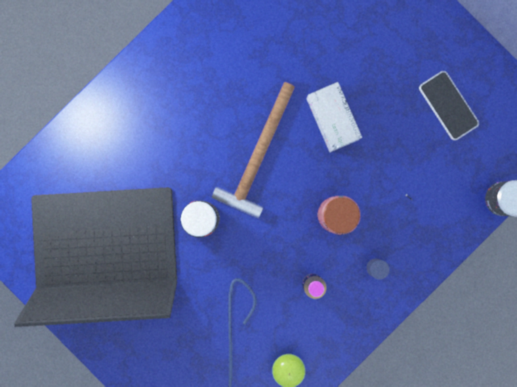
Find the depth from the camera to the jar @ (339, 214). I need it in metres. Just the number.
1.77

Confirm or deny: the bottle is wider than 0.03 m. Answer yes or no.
Yes.

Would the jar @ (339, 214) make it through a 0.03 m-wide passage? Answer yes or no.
No.

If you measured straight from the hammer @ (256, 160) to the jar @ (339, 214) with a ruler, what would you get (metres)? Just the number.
0.23

